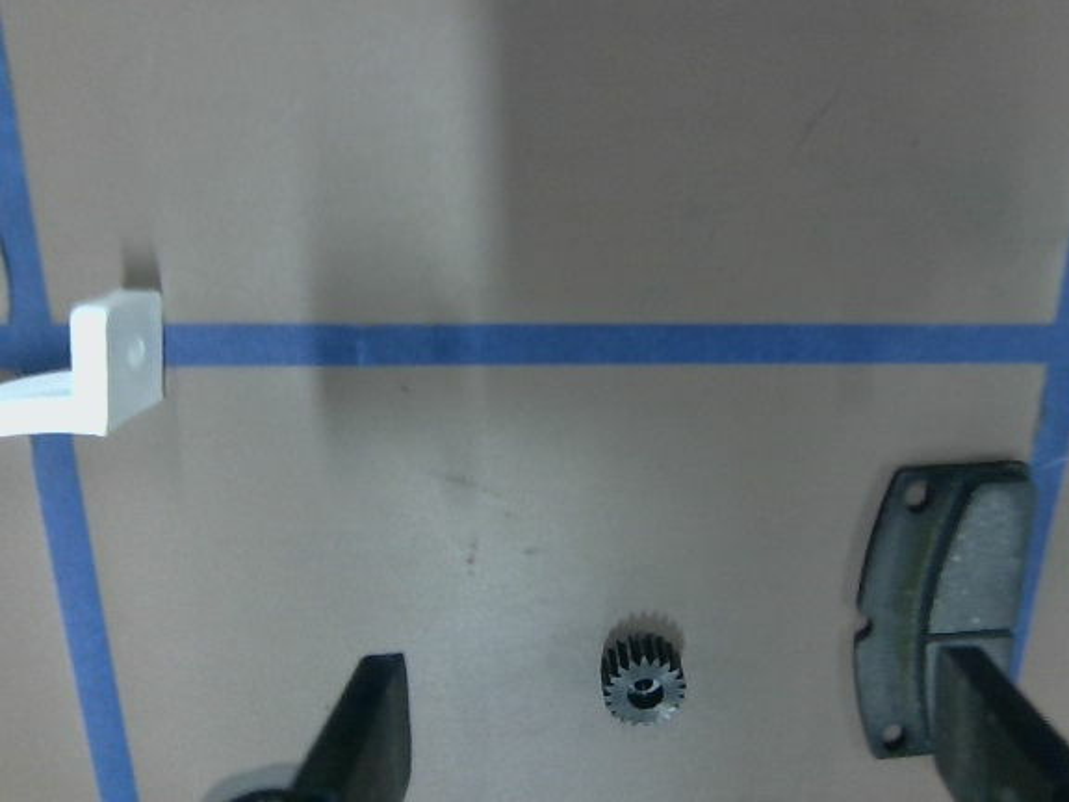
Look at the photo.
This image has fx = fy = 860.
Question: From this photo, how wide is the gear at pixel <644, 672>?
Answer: 0.8 inches

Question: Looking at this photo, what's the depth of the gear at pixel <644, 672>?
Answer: 8.6 inches

